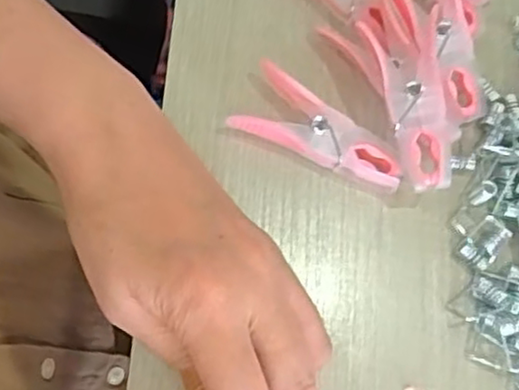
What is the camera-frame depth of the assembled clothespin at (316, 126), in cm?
29.7
